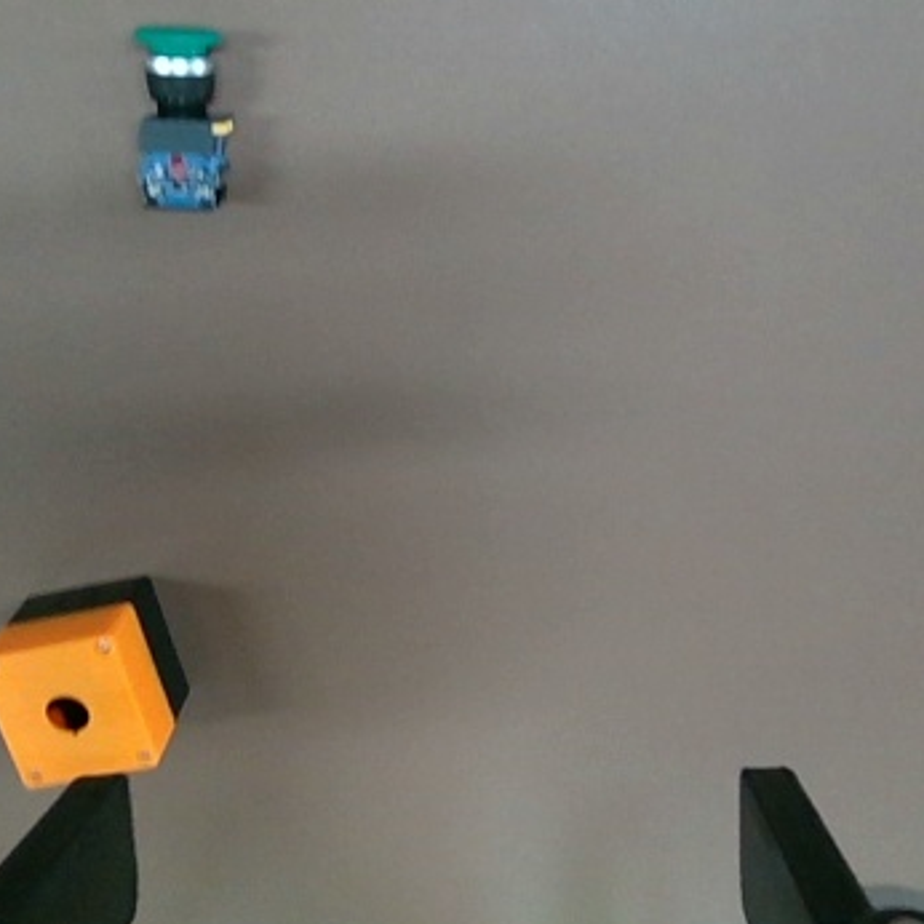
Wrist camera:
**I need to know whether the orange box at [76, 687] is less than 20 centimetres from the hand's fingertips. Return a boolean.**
false

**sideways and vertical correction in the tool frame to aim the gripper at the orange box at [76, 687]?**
left 19.8 centimetres and down 11.5 centimetres

